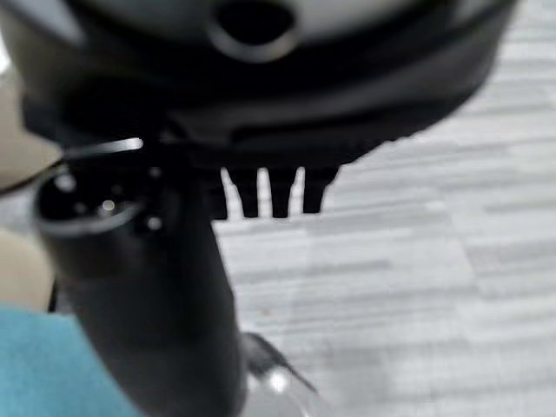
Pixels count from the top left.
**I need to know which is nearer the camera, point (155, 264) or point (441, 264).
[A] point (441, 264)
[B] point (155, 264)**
[B] point (155, 264)

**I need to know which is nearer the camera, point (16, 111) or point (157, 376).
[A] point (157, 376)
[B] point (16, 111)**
[A] point (157, 376)

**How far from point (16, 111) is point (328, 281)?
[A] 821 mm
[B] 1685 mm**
[A] 821 mm

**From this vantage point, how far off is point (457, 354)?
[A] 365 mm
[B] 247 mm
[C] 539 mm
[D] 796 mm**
[C] 539 mm

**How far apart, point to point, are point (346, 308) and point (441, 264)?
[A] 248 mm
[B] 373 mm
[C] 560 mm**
[A] 248 mm

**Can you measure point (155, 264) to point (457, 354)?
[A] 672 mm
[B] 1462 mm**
[A] 672 mm

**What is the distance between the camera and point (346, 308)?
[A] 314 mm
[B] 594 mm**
[B] 594 mm

